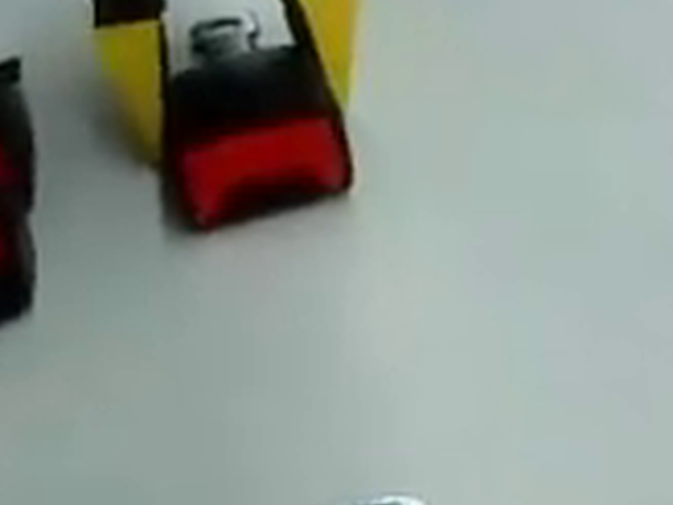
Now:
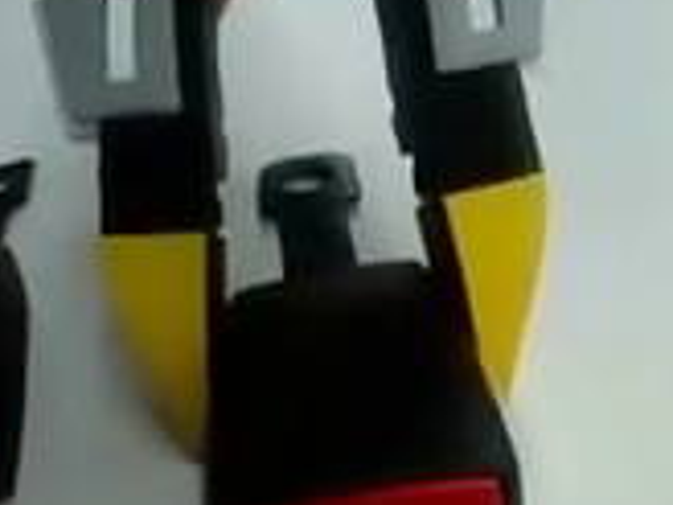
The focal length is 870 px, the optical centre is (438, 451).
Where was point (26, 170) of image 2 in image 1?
[15, 63]
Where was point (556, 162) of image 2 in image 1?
[388, 3]
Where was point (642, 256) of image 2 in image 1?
[442, 43]
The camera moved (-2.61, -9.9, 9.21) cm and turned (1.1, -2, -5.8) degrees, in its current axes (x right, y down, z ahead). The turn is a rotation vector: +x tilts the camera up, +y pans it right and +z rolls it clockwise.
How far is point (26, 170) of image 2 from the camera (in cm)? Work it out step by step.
Same point in image 1: (15, 63)
Lens distortion: too large to triangulate
Depth by eye ≈ 25.8 cm
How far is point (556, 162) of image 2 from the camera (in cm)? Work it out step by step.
Same point in image 1: (388, 3)
Lens distortion: too large to triangulate
Depth by eye ≈ 24.9 cm
